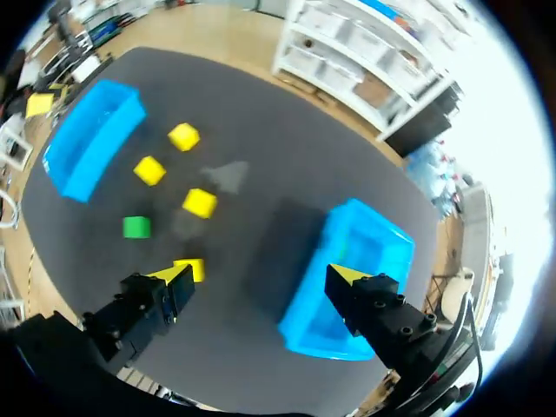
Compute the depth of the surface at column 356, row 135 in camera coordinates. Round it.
about 35 centimeters
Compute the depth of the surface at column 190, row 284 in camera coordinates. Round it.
about 10 centimeters
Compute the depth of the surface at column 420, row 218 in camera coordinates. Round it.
about 34 centimeters
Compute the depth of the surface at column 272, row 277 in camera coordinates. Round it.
about 26 centimeters
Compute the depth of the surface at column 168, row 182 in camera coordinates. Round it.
about 27 centimeters
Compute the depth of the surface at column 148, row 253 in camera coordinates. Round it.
about 24 centimeters
